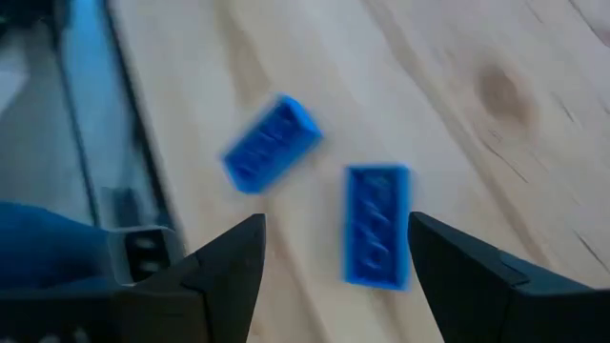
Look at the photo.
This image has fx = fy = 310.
Is the small blue studded plastic brick at (284, 134) on the gripper's line, within 15 mm? Answer: no
how far ahead along the gripper direction is the blue block at (377, 182) Answer: The forward offset of the blue block at (377, 182) from the gripper's fingertips along the gripper's pointing direction is 59 mm.
Estimate how far from the lens the small blue studded plastic brick at (284, 134) is. Answer: The range from the camera to the small blue studded plastic brick at (284, 134) is 196 mm.
